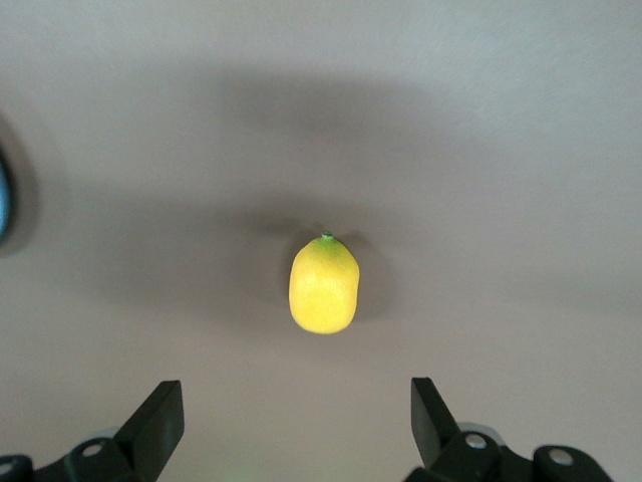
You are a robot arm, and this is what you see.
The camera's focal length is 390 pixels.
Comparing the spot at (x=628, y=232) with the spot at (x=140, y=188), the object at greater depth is the spot at (x=140, y=188).
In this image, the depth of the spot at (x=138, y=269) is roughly 398 millimeters.
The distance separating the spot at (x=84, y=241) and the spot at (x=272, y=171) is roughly 222 millimeters.
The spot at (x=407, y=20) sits 270 millimeters from the camera.
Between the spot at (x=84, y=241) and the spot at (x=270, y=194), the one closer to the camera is the spot at (x=270, y=194).
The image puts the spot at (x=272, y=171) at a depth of 331 millimeters.
